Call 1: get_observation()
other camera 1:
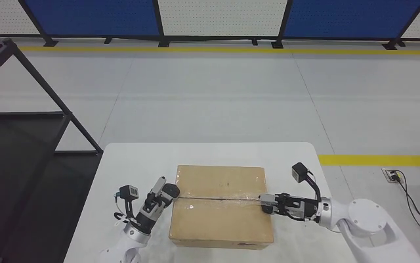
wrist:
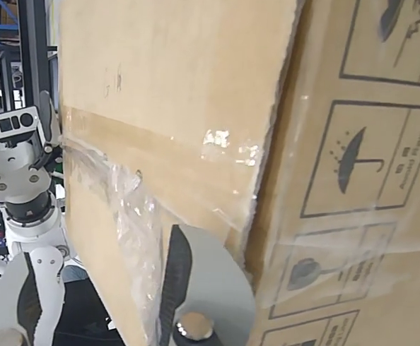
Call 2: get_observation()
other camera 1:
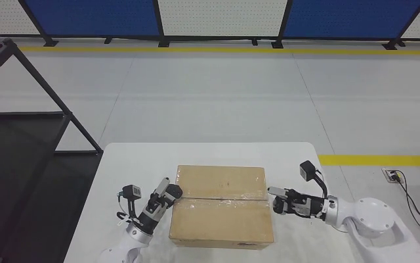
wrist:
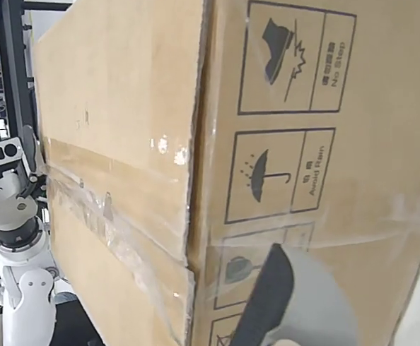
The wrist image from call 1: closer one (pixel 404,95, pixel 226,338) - Pixel 226,338.
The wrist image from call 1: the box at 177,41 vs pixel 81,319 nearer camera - The box at 177,41.
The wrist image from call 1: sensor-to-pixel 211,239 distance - 0.11 m.
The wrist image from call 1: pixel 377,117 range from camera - 0.12 m.
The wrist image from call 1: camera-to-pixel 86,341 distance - 0.91 m.
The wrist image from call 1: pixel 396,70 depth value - 0.11 m.
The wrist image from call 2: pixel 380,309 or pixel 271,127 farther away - Pixel 380,309.
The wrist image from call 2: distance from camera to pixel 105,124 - 0.19 m.
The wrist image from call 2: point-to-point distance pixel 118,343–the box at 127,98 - 0.16 m.
